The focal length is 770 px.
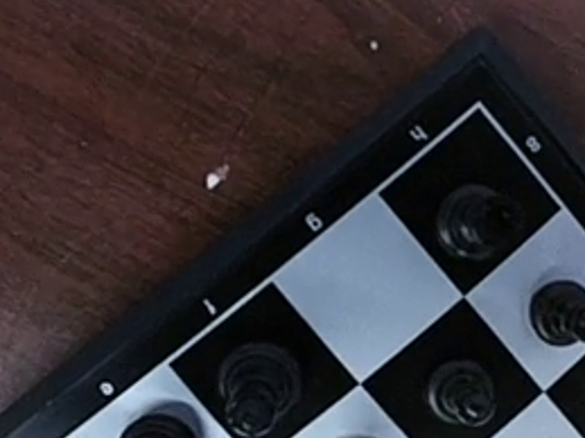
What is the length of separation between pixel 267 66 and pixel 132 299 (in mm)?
69

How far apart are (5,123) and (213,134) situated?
0.185 ft

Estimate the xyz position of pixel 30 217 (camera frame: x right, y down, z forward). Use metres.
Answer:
(-0.068, 0.001, 0.193)

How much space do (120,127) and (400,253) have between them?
0.078 meters

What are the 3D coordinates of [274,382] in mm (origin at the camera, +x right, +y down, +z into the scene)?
(-4, 37, 171)

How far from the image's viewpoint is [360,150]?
17.6 centimetres

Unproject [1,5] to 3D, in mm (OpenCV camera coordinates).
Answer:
(-80, -56, 193)

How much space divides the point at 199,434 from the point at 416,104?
92 mm

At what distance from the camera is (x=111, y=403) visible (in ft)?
0.578

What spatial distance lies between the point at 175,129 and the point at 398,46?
6.1 centimetres

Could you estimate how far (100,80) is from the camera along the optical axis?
0.633 feet

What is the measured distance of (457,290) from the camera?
0.175m

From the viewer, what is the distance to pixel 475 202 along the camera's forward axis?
6.73 inches

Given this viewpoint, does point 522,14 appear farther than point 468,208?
Yes

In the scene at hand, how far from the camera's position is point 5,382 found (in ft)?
0.634

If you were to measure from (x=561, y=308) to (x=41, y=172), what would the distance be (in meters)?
0.133

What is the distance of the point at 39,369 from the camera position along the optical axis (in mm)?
193

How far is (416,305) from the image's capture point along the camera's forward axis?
0.175m

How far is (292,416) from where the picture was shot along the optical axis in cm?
17.6
